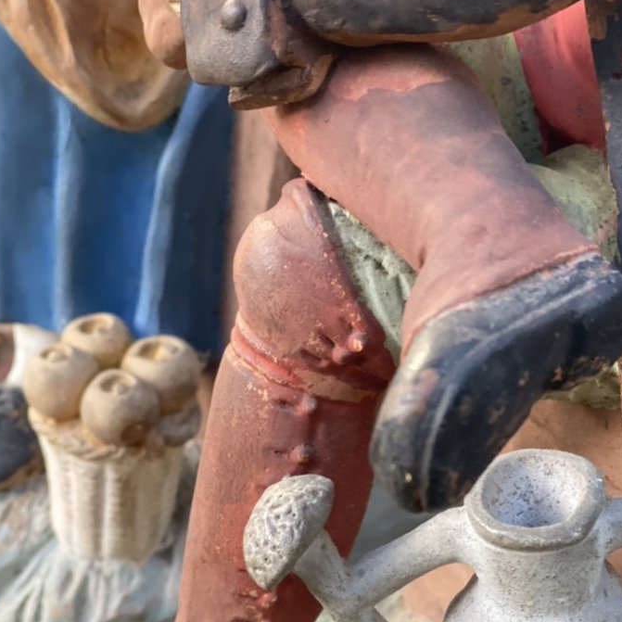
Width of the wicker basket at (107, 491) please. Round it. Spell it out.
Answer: One inch
